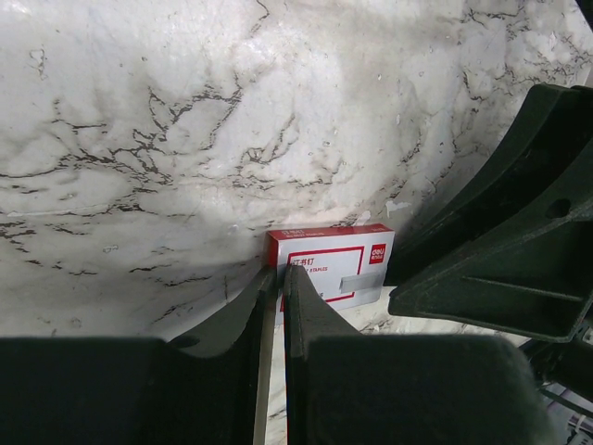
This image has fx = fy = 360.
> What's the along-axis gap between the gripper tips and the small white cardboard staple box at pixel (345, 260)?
Roughly 0.5 inches.
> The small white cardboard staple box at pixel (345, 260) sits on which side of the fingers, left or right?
The answer is right.
